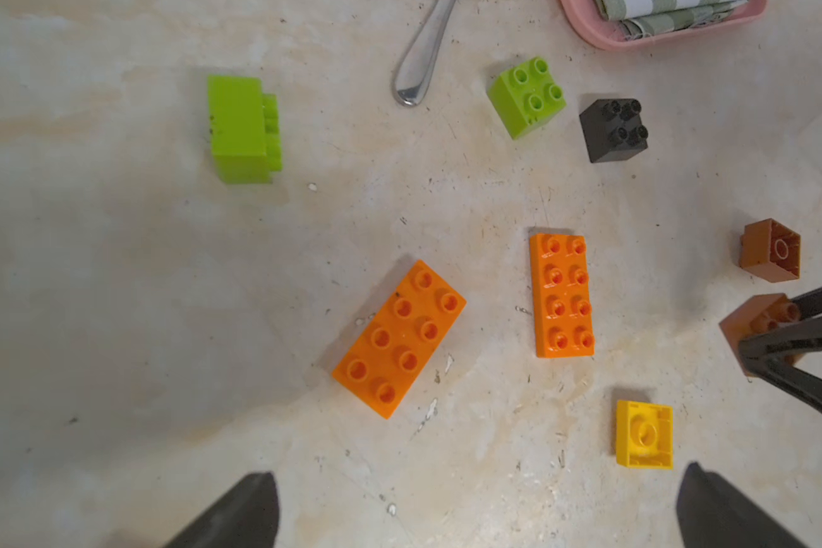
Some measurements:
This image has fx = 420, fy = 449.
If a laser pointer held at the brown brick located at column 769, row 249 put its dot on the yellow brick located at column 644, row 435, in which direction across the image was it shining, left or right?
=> left
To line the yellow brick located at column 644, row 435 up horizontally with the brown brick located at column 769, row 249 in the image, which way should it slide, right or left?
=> right
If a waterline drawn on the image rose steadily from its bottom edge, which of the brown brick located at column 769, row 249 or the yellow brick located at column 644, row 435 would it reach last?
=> the brown brick
